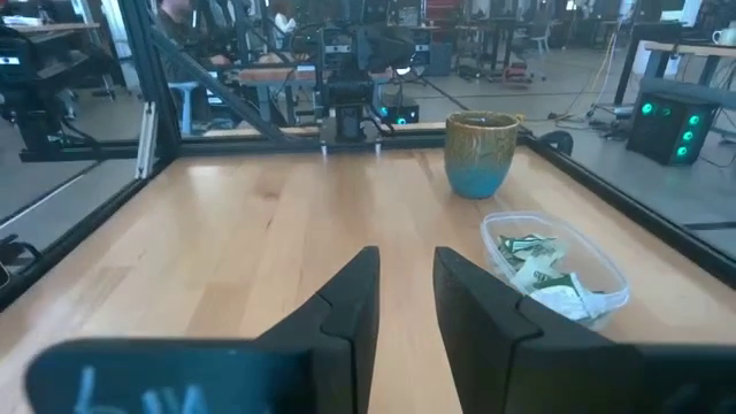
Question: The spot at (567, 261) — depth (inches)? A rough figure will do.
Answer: 15 in

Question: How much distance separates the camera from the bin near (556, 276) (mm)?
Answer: 335 mm

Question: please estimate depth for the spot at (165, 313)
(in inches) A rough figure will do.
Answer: 14 in

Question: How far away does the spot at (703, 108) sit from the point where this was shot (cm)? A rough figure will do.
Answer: 304 cm

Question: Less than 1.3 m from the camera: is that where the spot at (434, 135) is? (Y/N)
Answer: Y

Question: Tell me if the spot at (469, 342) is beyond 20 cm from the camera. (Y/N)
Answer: N

